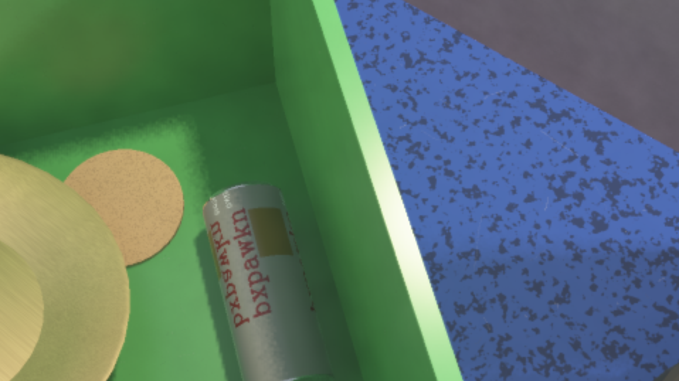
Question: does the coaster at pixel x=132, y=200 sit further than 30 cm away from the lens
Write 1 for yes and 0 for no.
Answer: 1

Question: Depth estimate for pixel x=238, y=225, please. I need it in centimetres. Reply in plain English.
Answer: The range from the camera to pixel x=238, y=225 is 50.5 cm.

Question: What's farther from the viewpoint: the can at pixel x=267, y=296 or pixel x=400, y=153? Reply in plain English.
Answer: Between the can at pixel x=267, y=296 and pixel x=400, y=153, the one lying at greater depth is pixel x=400, y=153.

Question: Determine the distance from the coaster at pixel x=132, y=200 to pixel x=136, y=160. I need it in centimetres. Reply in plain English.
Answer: The real-world distance between the coaster at pixel x=132, y=200 and pixel x=136, y=160 is approximately 3.0 cm.

